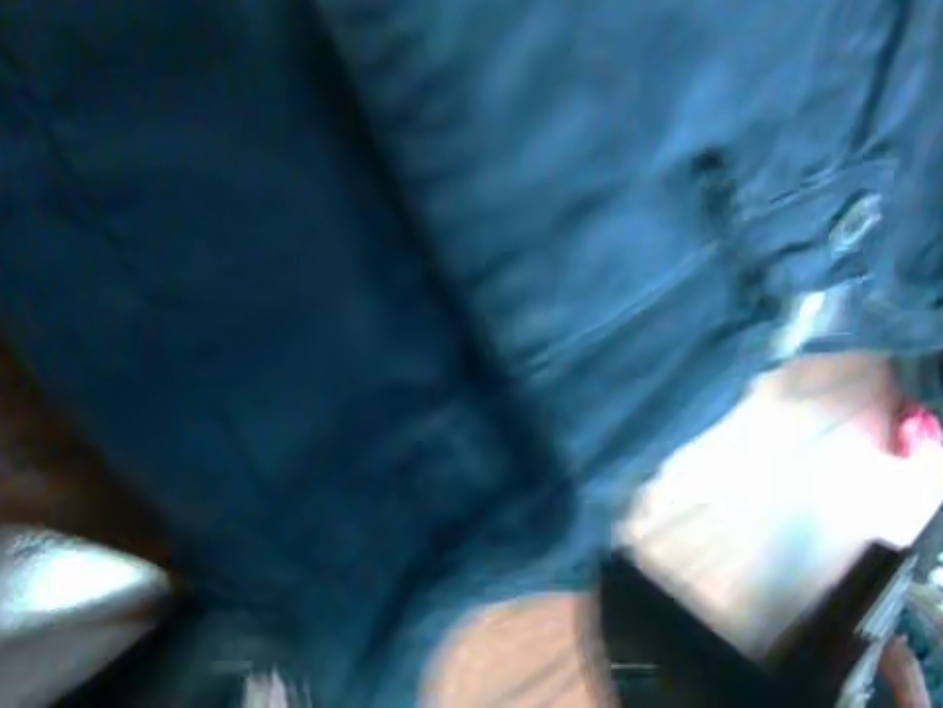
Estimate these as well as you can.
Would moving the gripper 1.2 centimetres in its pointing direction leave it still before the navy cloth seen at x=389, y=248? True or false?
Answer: true
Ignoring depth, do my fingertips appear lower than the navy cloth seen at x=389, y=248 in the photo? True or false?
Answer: true
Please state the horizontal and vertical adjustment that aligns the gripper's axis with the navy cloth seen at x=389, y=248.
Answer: left 0.5 centimetres, up 4.4 centimetres
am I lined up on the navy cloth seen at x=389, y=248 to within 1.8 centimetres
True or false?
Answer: false
